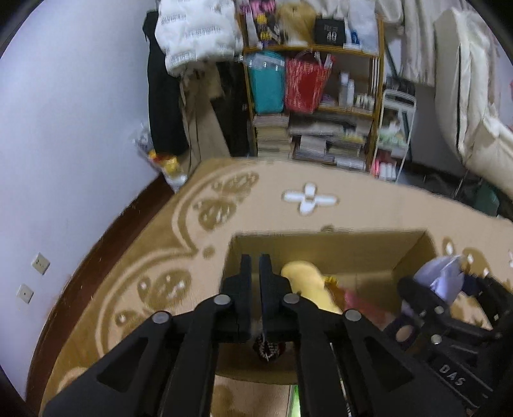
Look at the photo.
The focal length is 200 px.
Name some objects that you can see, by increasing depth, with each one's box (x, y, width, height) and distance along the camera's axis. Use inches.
- yellow plush toy: [281, 261, 61, 53]; 8.8 in
- cardboard box: [216, 230, 220, 154]; 9.5 in
- wooden shelf: [244, 44, 136, 15]; 25.1 in
- red bag: [285, 54, 46, 60]; 29.1 in
- white bottle: [339, 73, 11, 34]; 30.5 in
- white bottle: [347, 80, 8, 27]; 31.8 in
- teal bag: [249, 51, 36, 63]; 32.1 in
- wooden shelf: [317, 104, 58, 15]; 32.4 in
- black trousers: [143, 11, 46, 145]; 35.7 in
- white bottle: [379, 162, 8, 19]; 38.3 in
- book: [253, 114, 37, 14]; 38.3 in
- book: [256, 127, 33, 14]; 40.7 in
- book: [258, 141, 35, 11]; 42.5 in
- clear plastic bag: [133, 123, 55, 70]; 43.3 in

